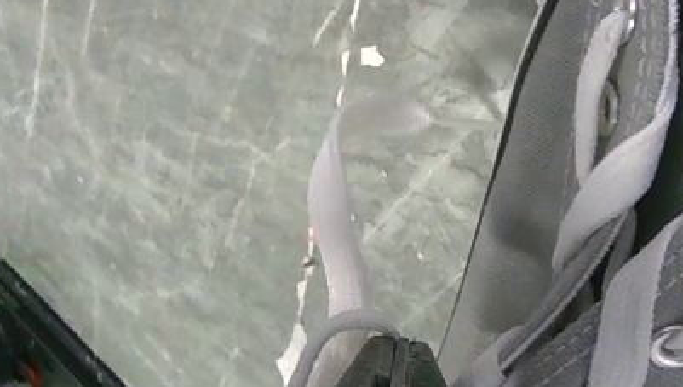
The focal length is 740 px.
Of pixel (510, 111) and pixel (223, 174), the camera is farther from pixel (223, 174).
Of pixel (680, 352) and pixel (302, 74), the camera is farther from pixel (302, 74).
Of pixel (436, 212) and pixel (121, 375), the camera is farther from pixel (121, 375).
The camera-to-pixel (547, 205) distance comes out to 0.14 m.
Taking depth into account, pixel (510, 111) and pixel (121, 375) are 0.33 m apart.
